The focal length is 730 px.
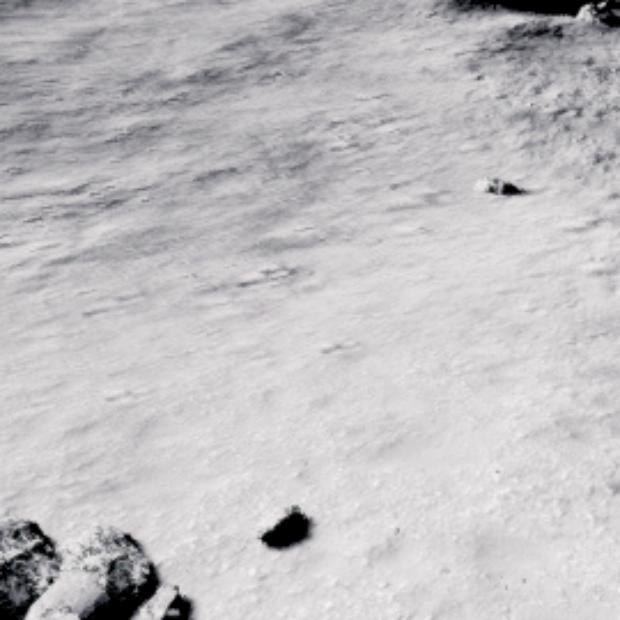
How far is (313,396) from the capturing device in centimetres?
1397

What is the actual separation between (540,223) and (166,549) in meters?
19.2

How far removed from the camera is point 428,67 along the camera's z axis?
50313mm

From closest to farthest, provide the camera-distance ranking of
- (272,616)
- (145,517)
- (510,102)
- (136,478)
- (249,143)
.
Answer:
(272,616) → (145,517) → (136,478) → (249,143) → (510,102)

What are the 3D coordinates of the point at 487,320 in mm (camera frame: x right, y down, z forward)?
(3996, 105, 17074)

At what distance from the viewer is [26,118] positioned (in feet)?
126

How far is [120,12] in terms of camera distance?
238 feet

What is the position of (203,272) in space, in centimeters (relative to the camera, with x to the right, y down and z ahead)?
(-312, -122, 2154)

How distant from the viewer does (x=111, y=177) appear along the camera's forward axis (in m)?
31.7

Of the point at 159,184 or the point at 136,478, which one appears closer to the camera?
the point at 136,478

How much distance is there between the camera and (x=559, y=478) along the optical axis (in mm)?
10803

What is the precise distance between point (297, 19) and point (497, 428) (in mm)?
62509

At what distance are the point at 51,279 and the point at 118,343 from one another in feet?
19.4

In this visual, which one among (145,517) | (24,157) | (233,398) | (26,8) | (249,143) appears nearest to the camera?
(145,517)

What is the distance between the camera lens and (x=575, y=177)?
30332 mm

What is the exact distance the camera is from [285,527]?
401 inches

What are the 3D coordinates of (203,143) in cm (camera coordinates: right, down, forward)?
(-556, -866, 3699)

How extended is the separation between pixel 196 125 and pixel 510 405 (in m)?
30.6

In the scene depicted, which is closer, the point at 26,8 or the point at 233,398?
the point at 233,398

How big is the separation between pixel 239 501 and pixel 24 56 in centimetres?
5002

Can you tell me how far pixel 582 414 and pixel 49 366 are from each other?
10.4 meters

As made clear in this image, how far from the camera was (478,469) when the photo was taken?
1122 cm

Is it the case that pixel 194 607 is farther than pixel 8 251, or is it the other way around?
pixel 8 251
